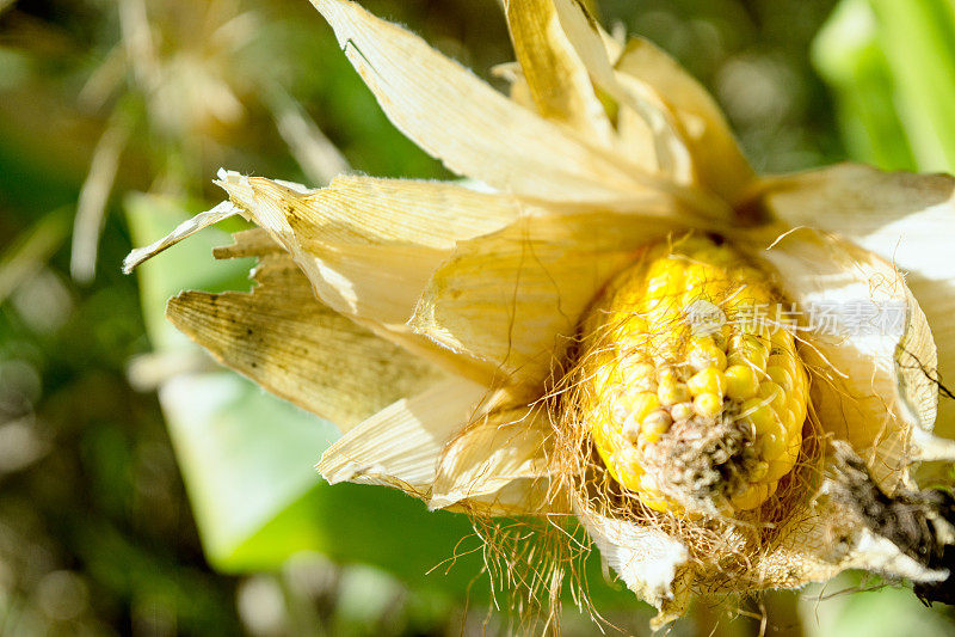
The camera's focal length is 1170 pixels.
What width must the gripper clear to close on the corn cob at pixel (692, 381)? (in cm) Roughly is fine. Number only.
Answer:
5
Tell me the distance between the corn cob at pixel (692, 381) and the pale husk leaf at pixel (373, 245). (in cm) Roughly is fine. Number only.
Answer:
8
